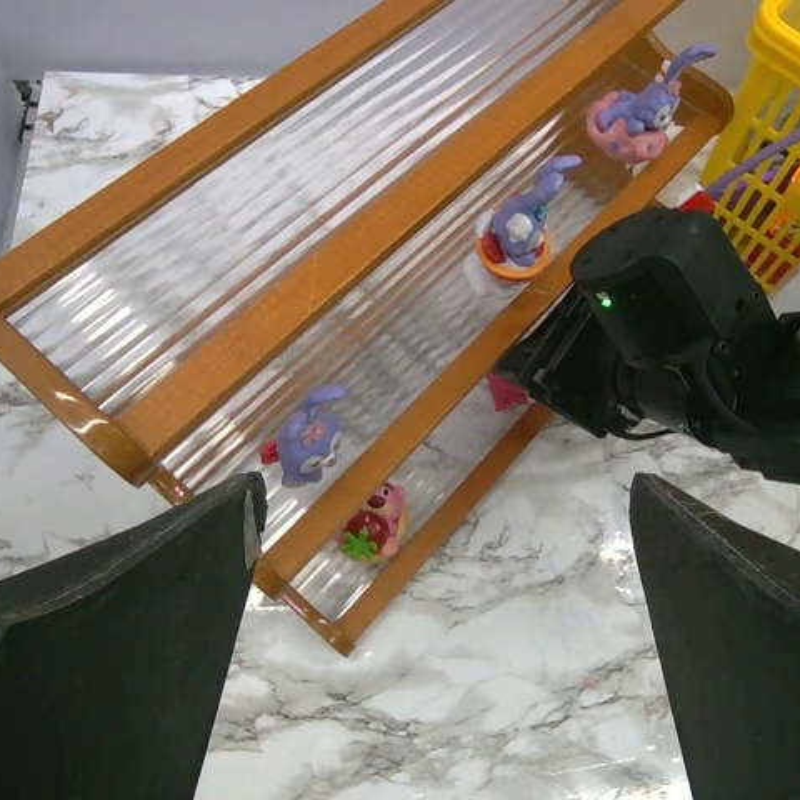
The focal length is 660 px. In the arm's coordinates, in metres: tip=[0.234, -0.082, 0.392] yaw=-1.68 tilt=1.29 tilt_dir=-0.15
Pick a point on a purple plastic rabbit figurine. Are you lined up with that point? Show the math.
Purple plastic rabbit figurine: at (519, 224)
Going straight down, the gripper lands at: (399, 633)
Gap right in the image ≈ 0.053 m
Gap up in the image ≈ 0.200 m
Image right, in the arm's axes = (cos(yaw), sin(yaw)) = (cos(-1.68), sin(-1.68)) = (-0.109, -0.994)
Image up, in the arm's axes = (-sin(yaw), cos(yaw)) = (0.994, -0.109)
Move = gap right × image right + gap up × image up = 0.053 × (-0.109, -0.994) + 0.200 × (0.994, -0.109) = (0.193, -0.074) m
Goal = tip + move = (0.234, -0.082) + (0.193, -0.074) = (0.427, -0.156) m
Length of the move = √(0.193² + (-0.074)²) = 0.207 m
Lined up (within 0.02 m)? 0.207 ≥ 0.02, so no
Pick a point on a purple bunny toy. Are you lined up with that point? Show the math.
Purple bunny toy: at (307, 445)
Going straight down, the gripper lands at: (399, 633)
Gap right in the image ≈ -0.054 m
Gap up in the image ≈ 0.072 m
Image right, in the arm's axes = (cos(yaw), sin(yaw)) = (cos(-1.68), sin(-1.68)) = (-0.109, -0.994)
Image up, in the arm's axes = (-sin(yaw), cos(yaw)) = (0.994, -0.109)
Move = gap right × image right + gap up × image up = -0.054 × (-0.109, -0.994) + 0.072 × (0.994, -0.109) = (0.077, 0.046) m
Goal = tip + move = (0.234, -0.082) + (0.077, 0.046) = (0.311, -0.036) m
Length of the move = √(0.077² + 0.046²) = 0.090 m
Lined up (within 0.02 m)? 0.090 ≥ 0.02, so no
